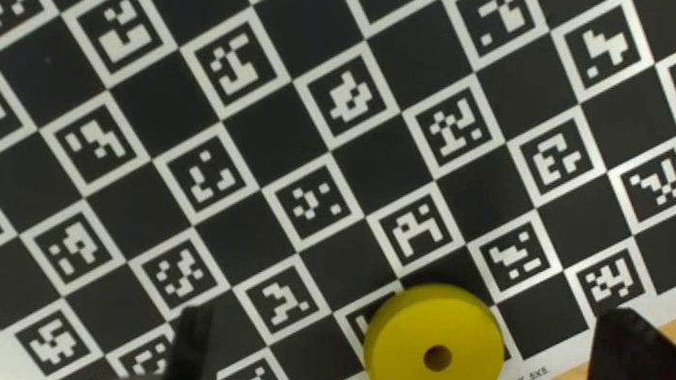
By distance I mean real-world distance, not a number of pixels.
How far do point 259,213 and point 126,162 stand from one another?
36mm

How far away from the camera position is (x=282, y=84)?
0.17 meters

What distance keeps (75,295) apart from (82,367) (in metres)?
0.02

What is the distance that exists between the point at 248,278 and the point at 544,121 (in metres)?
0.09

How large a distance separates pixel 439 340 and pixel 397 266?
2.2 cm

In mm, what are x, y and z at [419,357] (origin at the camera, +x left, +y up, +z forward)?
(-21, -44, 185)

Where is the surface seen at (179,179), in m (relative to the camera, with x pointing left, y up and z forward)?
(0.040, 0.003, 0.175)

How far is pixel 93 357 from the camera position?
7.27 inches

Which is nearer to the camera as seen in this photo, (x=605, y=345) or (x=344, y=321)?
(x=605, y=345)

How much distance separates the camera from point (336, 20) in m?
0.17

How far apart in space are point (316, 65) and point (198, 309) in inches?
2.60

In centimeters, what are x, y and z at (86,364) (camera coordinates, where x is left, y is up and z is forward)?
(6.9, -4.8, 18.5)

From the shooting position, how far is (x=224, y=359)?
190 millimetres

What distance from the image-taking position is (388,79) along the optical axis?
17.6 cm

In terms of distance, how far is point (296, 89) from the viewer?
174mm

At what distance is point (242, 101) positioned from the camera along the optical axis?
0.17 m

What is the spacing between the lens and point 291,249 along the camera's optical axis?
184mm

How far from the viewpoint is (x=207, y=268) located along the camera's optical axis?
0.18 metres

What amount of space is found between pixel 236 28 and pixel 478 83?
6.1 cm

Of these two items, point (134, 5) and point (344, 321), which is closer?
point (134, 5)

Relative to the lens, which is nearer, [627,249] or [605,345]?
[605,345]
